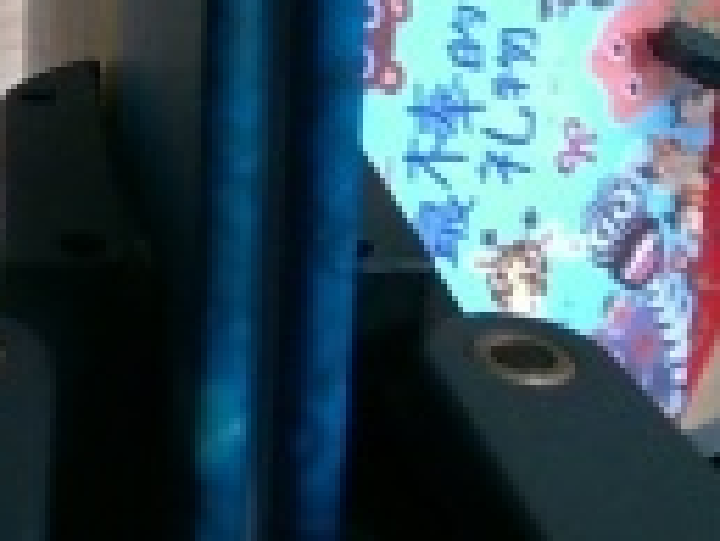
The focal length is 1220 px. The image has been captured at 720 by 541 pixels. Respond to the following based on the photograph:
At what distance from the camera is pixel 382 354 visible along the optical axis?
8.5 cm

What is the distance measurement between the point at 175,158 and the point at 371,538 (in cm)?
2.9

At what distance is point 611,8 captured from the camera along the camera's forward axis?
0.53 meters

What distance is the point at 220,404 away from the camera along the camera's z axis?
7.3 cm

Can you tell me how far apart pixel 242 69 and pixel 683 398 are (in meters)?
0.57

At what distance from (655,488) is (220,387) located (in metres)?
0.02

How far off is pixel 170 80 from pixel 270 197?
1.4 centimetres

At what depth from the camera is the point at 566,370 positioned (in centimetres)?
8.2

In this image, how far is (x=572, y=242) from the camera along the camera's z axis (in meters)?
0.53

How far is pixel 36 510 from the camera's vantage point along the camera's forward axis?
0.06 metres

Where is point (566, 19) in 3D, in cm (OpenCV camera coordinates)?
(7.9, -10.1, 51.2)

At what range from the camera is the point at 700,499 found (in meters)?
0.07

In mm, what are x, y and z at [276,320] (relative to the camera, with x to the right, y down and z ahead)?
(-5, 3, 74)

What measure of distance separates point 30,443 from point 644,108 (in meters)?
0.51

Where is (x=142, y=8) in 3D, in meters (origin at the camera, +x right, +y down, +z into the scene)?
(-0.016, -0.020, 0.089)

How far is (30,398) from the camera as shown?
0.07 m

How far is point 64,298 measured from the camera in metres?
0.08
